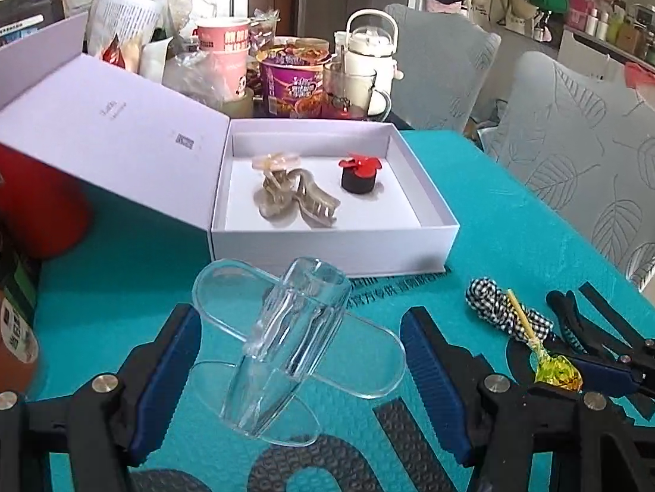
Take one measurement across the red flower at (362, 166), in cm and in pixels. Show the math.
Real size ~ 4.8 cm
Opposite edges: (339, 162), (378, 169)
Apparent size = sqrt((378 - 339)**2 + (169 - 162)**2) = 40 px
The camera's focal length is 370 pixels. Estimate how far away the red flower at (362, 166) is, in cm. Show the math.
Depth = focal length * real size / apparent size = 370 * 4.8 / 40 = 44.4 cm
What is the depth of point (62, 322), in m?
0.264
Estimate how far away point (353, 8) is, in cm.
268.2
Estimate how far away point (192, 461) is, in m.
0.190
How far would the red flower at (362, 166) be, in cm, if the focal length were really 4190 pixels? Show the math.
Depth = focal length * real size / apparent size = 4190 * 4.8 / 40 = 502.8 cm
